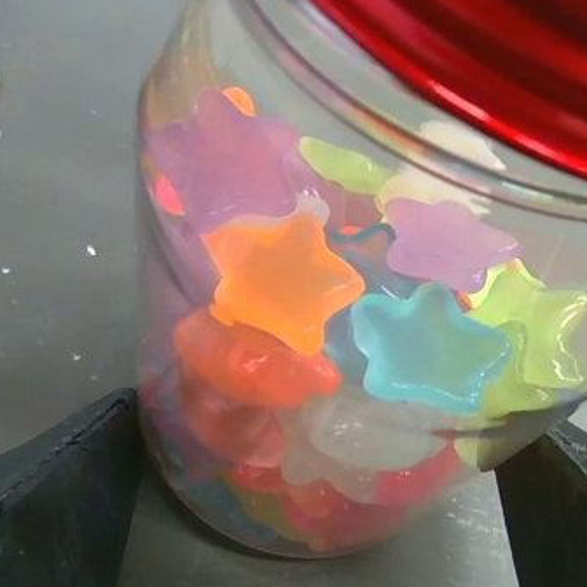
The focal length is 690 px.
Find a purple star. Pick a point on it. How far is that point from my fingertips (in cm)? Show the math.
Where the fingertips would meet: at (315, 407), depth ≈ 14.9 cm
Purple star: at (444, 243), depth ≈ 7.9 cm
Ahead = object depth − fingertip depth = 7.9 − 14.9 = -7.0 cm
Right of the fingertips ≈ 1.5 cm
Down from the fingertips ≈ -2.8 cm
Straight-line distance = √(ahead² + right² + down²) = √((-7.0)² + 1.5² + (-2.8)²) = 7.7 cm
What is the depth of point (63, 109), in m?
0.193
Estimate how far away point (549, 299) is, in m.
0.084
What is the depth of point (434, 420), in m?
0.094
